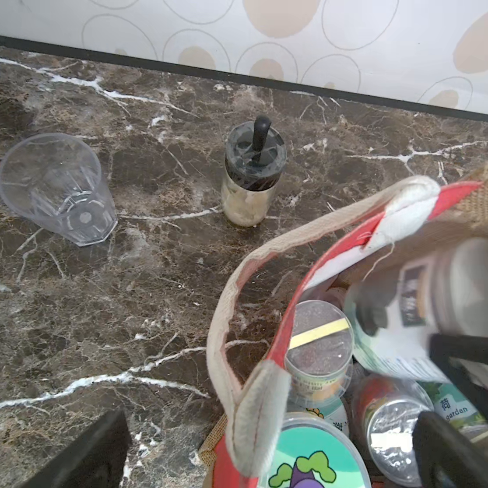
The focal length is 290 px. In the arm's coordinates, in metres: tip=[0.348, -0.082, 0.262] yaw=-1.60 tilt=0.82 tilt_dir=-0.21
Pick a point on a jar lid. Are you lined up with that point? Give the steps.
Jar lid: pixel (252, 165)
Where the gripper would land if lowered straight down: (228, 388)
Offset right in the picture ≈ 0.008 m
Offset up in the picture ≈ 0.194 m
Picture right, in the arm's axes = (cos(yaw), sin(yaw)) = (cos(-1.60), sin(-1.60)) = (-0.029, -1.000)
Picture up, in the arm's axes = (-sin(yaw), cos(yaw)) = (1.000, -0.029)
Move = offset right · picture right + offset up · picture up = 0.008 · (-0.029, -1.000) + 0.194 · (1.000, -0.029) = (0.194, -0.014) m
Goal = tip + move = (0.348, -0.082) + (0.194, -0.014) = (0.542, -0.096) m
Length of the move = √(0.194² + (-0.014)²) = 0.195 m
Lined up (within 0.02 m)? 0.195 ≥ 0.02, so no
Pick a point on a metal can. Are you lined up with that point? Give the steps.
Metal can: pixel (389, 402)
Where the gripper would land if lowered straight down: (228, 388)
Offset right in the picture ≈ 0.121 m
Offset up in the picture ≈ -0.005 m
Picture right, in the arm's axes = (cos(yaw), sin(yaw)) = (cos(-1.60), sin(-1.60)) = (-0.029, -1.000)
Picture up, in the arm's axes = (-sin(yaw), cos(yaw)) = (1.000, -0.029)
Move = offset right · picture right + offset up · picture up = 0.121 · (-0.029, -1.000) + (-0.005) · (1.000, -0.029) = (-0.009, -0.121) m
Goal = tip + move = (0.348, -0.082) + (-0.009, -0.121) = (0.339, -0.203) m
Length of the move = √((-0.009)² + (-0.121)²) = 0.121 m
Lined up (within 0.02 m)? 0.121 ≥ 0.02, so no
